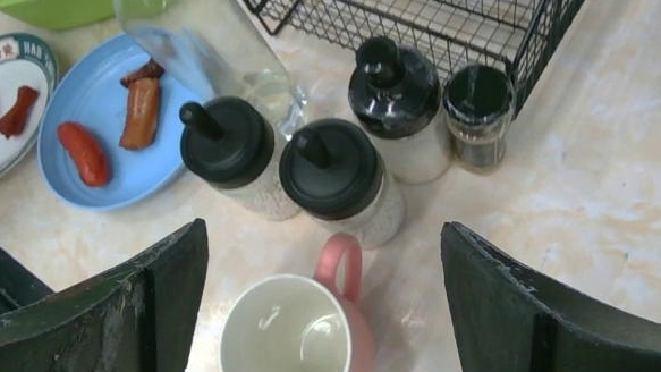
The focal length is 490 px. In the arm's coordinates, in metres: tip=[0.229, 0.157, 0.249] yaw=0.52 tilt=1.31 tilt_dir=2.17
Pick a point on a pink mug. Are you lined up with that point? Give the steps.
Pink mug: at (298, 336)
Going straight down, the gripper lands at: (421, 323)
Gap right in the image ≈ -0.088 m
Gap up in the image ≈ -0.008 m
Image right, in the arm's axes = (cos(yaw), sin(yaw)) = (cos(0.52), sin(0.52)) = (0.868, 0.497)
Image up, in the arm's axes = (-sin(yaw), cos(yaw)) = (-0.497, 0.868)
Move = gap right × image right + gap up × image up = -0.088 × (0.868, 0.497) + (-0.008) × (-0.497, 0.868) = (-0.072, -0.051) m
New position = tip + move = (0.229, 0.157) + (-0.072, -0.051) = (0.157, 0.106) m
Length of the move = √((-0.072)² + (-0.051)²) = 0.088 m
Lined up (within 0.02 m)? 0.088 ≥ 0.02, so no
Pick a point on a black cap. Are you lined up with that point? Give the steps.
Black cap: at (331, 165)
Going straight down, the gripper lands at: (421, 323)
Gap right in the image ≈ -0.034 m
Gap up in the image ≈ 0.079 m
Image right, in the arm's axes = (cos(yaw), sin(yaw)) = (cos(0.52), sin(0.52)) = (0.868, 0.497)
Image up, in the arm's axes = (-sin(yaw), cos(yaw)) = (-0.497, 0.868)
Move = gap right × image right + gap up × image up = -0.034 × (0.868, 0.497) + 0.079 × (-0.497, 0.868) = (-0.069, 0.052) m
New position = tip + move = (0.229, 0.157) + (-0.069, 0.052) = (0.160, 0.209) m
Length of the move = √((-0.069)² + 0.052²) = 0.086 m
Lined up (within 0.02 m)? 0.086 ≥ 0.02, so no
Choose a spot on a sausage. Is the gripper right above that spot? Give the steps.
Sausage: at (84, 149)
Going straight down, the gripper lands at: (421, 323)
Gap right in the image ≈ -0.311 m
Gap up in the image ≈ 0.167 m
Image right, in the arm's axes = (cos(yaw), sin(yaw)) = (cos(0.52), sin(0.52)) = (0.868, 0.497)
Image up, in the arm's axes = (-sin(yaw), cos(yaw)) = (-0.497, 0.868)
Move = gap right × image right + gap up × image up = -0.311 × (0.868, 0.497) + 0.167 × (-0.497, 0.868) = (-0.353, -0.010) m
New position = tip + move = (0.229, 0.157) + (-0.353, -0.010) = (-0.124, 0.147) m
Length of the move = √((-0.353)² + (-0.010)²) = 0.353 m
Lined up (within 0.02 m)? 0.353 ≥ 0.02, so no
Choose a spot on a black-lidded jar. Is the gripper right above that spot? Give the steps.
Black-lidded jar: at (395, 81)
Going straight down, the gripper lands at: (421, 323)
Gap right in the image ≈ 0.009 m, ignoring height (the point only appears left of the landing spot because of the viewpoint)
Gap up in the image ≈ 0.124 m
Image right, in the arm's axes = (cos(yaw), sin(yaw)) = (cos(0.52), sin(0.52)) = (0.868, 0.497)
Image up, in the arm's axes = (-sin(yaw), cos(yaw)) = (-0.497, 0.868)
Move = gap right × image right + gap up × image up = 0.009 × (0.868, 0.497) + 0.124 × (-0.497, 0.868) = (-0.054, 0.112) m
New position = tip + move = (0.229, 0.157) + (-0.054, 0.112) = (0.175, 0.269) m
Length of the move = √((-0.054)² + 0.112²) = 0.124 m
Lined up (within 0.02 m)? 0.124 ≥ 0.02, so no
